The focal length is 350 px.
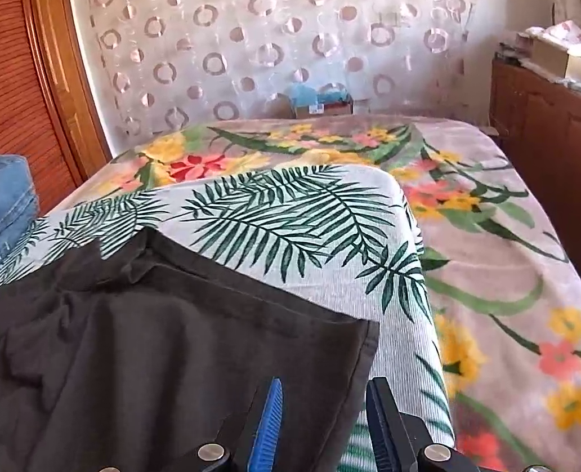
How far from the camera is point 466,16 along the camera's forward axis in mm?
1427

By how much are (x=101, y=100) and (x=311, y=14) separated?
140.1 centimetres

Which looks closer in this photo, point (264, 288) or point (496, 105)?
point (264, 288)

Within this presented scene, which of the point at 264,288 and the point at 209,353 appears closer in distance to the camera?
the point at 209,353

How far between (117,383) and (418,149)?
1.021 meters

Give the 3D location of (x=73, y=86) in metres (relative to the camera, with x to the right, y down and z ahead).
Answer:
(-1.358, -0.998, 1.725)

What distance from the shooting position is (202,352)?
17.2 cm

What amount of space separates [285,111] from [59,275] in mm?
1842

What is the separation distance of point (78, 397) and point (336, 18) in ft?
6.433

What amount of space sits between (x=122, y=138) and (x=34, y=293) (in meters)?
2.185

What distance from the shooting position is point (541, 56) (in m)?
1.110

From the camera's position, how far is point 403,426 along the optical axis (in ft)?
0.261

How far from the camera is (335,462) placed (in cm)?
11.5

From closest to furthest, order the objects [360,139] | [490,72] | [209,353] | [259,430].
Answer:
[259,430] → [209,353] → [360,139] → [490,72]

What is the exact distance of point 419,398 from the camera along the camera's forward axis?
135mm

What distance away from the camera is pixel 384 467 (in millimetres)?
72

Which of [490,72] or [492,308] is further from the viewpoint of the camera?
[490,72]

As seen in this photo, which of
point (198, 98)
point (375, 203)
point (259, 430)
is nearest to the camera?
point (259, 430)

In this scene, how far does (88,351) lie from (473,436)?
0.408 m

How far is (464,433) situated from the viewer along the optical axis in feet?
1.077

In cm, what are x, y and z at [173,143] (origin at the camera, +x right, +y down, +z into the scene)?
(-44.8, -36.5, 125.8)

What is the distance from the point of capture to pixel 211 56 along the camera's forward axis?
5.826 ft

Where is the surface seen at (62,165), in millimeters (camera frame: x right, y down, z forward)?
(-901, -318, 1146)
